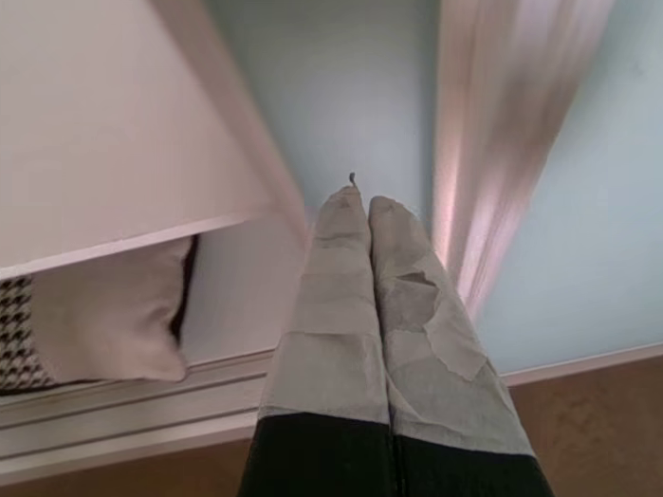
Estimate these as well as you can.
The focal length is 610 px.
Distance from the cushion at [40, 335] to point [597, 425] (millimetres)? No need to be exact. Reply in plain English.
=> The 3D distance between point [597, 425] and the cushion at [40, 335] comes to 744 millimetres.
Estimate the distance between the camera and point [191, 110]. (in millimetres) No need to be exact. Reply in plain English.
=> Point [191, 110] is at a depth of 409 millimetres.
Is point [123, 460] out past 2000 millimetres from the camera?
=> No.
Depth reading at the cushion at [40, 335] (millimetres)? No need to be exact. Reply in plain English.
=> The cushion at [40, 335] is at a depth of 743 millimetres.
